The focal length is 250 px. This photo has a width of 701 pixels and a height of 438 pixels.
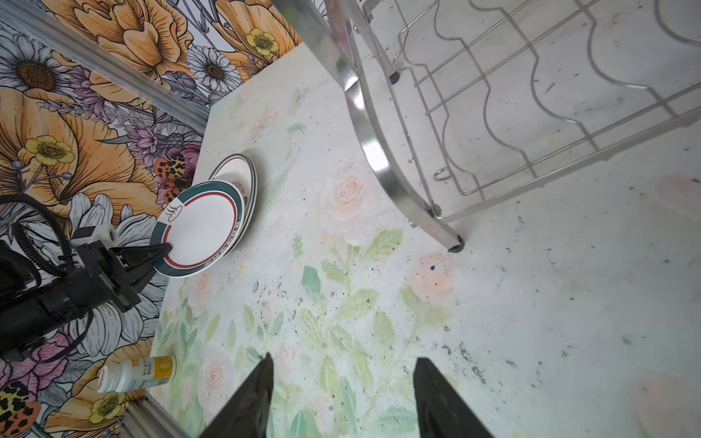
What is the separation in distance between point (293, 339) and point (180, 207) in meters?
0.348

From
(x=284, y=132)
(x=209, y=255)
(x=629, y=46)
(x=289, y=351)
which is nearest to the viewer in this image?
(x=629, y=46)

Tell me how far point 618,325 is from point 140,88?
3.098 ft

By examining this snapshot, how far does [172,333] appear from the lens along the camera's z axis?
0.538 metres

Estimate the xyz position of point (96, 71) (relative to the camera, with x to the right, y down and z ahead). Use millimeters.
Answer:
(-581, -355, 578)

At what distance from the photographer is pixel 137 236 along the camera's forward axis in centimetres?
62.6

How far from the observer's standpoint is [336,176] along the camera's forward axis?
13.87 inches

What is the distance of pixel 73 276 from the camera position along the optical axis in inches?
13.46

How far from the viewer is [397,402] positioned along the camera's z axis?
0.236 meters

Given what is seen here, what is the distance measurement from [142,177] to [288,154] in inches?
18.66

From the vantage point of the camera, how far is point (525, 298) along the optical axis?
19.7 cm

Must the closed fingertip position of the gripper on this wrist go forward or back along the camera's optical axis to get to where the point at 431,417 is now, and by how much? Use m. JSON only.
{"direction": "back", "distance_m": 0.020}

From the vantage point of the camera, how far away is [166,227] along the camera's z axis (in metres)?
0.470

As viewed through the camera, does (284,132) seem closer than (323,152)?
No

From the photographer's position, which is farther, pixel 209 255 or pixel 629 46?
pixel 209 255

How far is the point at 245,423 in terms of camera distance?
0.215 ft

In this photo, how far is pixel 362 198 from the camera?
316mm

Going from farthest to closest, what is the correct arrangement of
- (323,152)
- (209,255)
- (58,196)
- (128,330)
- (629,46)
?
(128,330) > (58,196) > (209,255) > (323,152) > (629,46)

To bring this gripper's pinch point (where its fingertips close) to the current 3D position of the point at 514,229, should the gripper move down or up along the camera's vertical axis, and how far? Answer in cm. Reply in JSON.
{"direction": "up", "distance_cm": 5.3}

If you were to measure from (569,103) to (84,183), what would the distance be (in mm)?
850

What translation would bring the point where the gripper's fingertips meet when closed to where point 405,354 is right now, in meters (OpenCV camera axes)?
(0.062, 0.062, 0.147)

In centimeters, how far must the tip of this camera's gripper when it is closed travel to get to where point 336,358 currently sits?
21.0

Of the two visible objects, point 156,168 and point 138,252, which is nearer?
point 138,252

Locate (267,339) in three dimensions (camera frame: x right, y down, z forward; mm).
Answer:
(-110, 147, 359)

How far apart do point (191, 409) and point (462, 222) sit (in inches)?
20.64

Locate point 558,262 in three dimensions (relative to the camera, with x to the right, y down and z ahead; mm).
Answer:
(167, 22, 190)

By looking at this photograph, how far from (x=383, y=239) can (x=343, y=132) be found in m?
0.173
